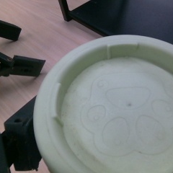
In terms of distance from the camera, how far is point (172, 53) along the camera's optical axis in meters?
0.075

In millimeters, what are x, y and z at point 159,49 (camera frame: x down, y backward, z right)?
(-20, -79, 39)

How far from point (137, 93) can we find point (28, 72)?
0.161 metres

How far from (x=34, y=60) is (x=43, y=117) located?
14.9 centimetres

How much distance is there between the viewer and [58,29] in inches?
11.19

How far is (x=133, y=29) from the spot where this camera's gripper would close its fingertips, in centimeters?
17.1

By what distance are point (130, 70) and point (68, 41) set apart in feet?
0.646

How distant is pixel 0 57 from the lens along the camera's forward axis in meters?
0.175

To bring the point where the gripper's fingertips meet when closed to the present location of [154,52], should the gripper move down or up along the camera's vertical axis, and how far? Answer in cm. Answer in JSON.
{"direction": "up", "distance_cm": 2.5}

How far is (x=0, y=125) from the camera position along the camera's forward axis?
0.189 m

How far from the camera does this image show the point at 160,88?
7.4 centimetres

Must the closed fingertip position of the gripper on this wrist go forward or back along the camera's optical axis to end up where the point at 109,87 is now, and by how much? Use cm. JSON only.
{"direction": "back", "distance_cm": 3.1}

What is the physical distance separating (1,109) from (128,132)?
7.08 inches

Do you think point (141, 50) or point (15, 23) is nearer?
point (141, 50)

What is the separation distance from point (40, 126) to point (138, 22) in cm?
24.5

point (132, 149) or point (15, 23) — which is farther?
point (15, 23)

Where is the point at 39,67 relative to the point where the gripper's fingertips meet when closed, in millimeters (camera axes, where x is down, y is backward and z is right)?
(-31, -100, -84)

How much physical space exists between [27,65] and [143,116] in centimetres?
16.5

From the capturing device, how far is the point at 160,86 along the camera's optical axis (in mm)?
74

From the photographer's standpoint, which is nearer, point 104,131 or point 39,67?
point 104,131

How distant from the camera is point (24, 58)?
0.195 m

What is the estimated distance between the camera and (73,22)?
290 millimetres

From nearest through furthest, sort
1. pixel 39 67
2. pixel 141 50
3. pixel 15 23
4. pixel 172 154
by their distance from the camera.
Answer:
pixel 172 154, pixel 141 50, pixel 39 67, pixel 15 23

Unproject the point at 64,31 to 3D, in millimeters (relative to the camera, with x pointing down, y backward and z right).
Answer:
(-94, -278, -37)

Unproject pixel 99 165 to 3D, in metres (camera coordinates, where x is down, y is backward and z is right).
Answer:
(0.030, -0.059, 0.005)

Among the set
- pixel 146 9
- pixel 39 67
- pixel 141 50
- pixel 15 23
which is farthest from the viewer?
pixel 15 23

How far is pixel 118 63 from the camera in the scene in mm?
86
